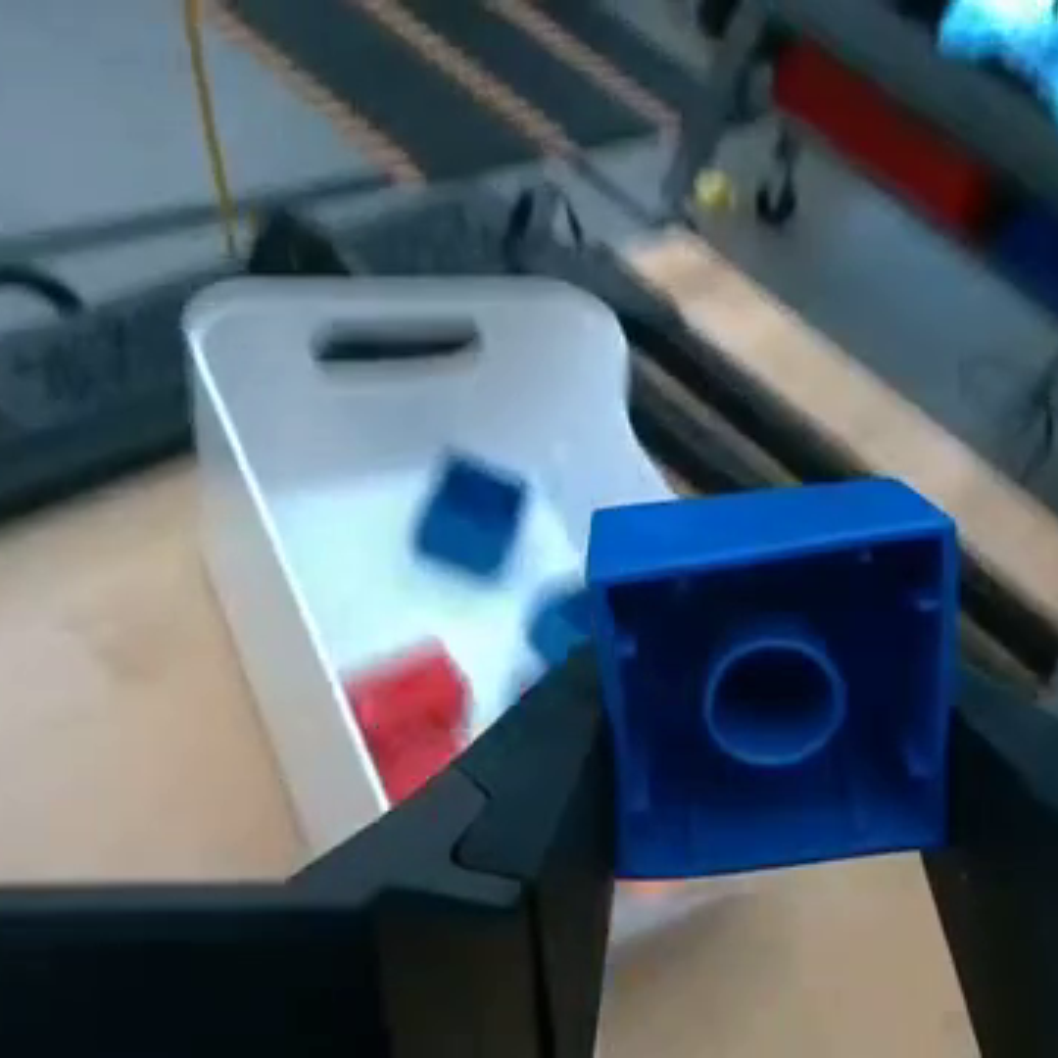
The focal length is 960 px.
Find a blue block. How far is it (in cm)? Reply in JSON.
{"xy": [774, 606], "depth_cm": 8.9}
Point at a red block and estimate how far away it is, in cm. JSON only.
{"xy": [404, 692], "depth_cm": 26.8}
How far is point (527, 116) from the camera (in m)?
2.269
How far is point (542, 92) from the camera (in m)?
2.365
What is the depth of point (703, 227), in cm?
225.2
